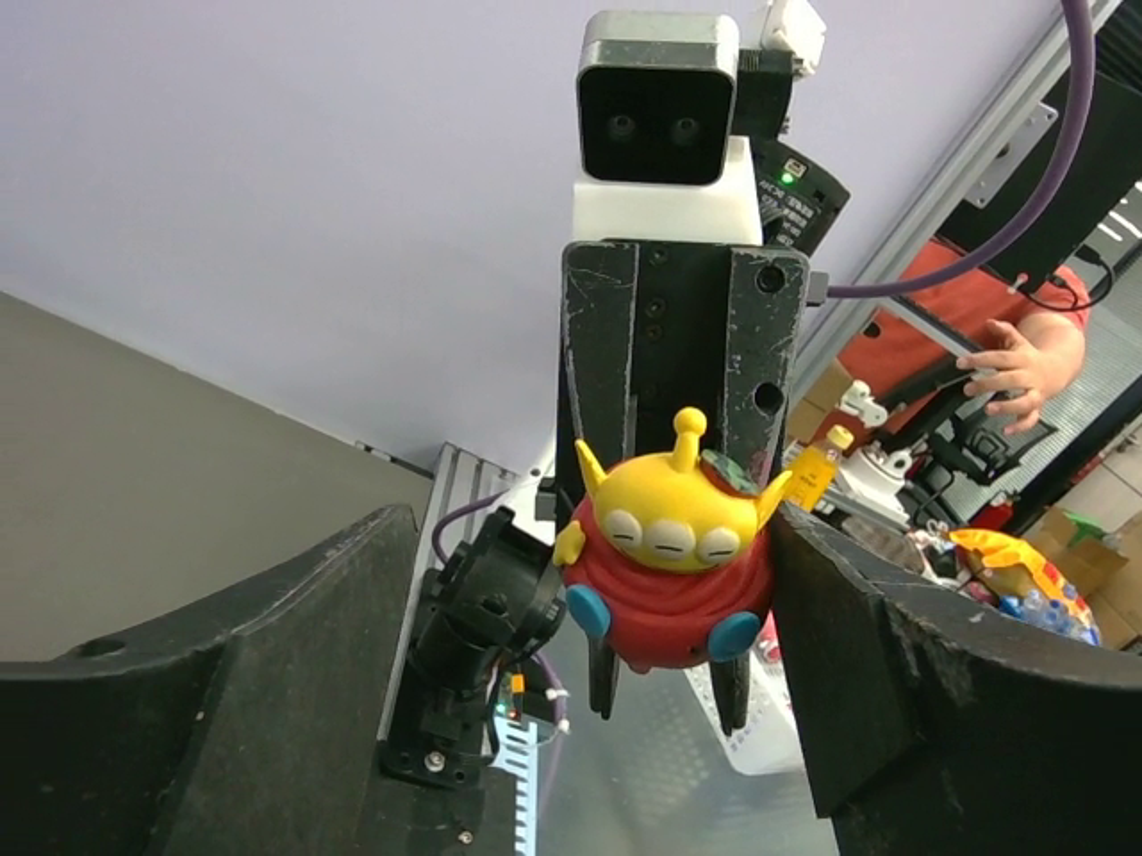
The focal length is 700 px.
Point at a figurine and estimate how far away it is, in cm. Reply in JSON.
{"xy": [661, 553], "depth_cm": 11.7}
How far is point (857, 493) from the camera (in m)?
1.285
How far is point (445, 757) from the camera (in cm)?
47.9
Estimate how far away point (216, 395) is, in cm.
67.5
